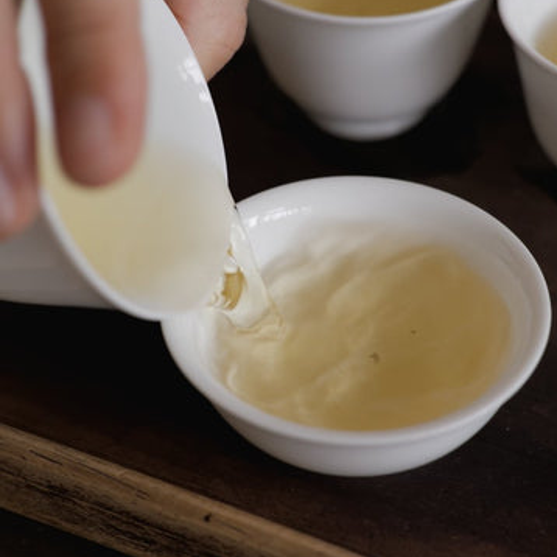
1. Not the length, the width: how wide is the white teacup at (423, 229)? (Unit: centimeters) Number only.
6.5
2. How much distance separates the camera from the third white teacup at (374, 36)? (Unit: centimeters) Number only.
39.0
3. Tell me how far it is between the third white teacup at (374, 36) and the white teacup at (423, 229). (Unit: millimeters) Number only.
50
